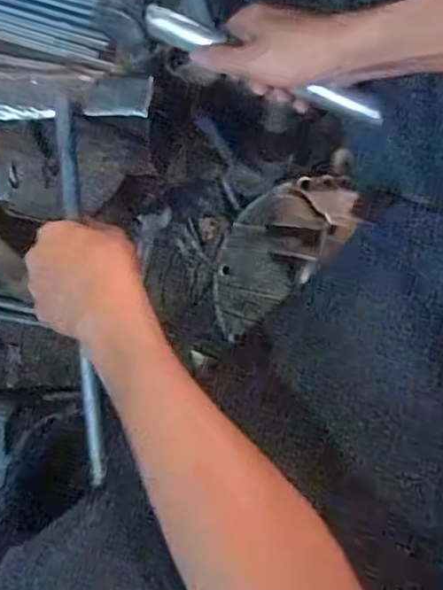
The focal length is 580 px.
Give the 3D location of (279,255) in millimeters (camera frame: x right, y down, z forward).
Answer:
(69, -54, 747)

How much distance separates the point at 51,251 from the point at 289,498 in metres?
0.232

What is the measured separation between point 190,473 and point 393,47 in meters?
0.296

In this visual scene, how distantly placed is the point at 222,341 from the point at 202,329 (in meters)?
0.034

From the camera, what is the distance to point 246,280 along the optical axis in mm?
795

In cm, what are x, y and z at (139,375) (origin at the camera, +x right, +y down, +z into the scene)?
(-5.3, 4.8, 37.5)

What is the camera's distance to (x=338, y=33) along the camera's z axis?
385mm

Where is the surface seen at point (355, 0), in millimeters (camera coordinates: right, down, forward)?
(236, -523, 996)

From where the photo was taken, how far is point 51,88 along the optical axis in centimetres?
49.2

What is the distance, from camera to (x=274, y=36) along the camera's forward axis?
398 millimetres

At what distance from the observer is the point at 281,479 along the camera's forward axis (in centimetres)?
35.0

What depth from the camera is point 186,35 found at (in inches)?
17.84

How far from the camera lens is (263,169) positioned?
80.0cm

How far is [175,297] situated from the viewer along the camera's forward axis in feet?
2.819

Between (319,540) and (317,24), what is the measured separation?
31.4 centimetres

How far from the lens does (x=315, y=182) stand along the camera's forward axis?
0.836m

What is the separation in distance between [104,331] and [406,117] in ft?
0.862
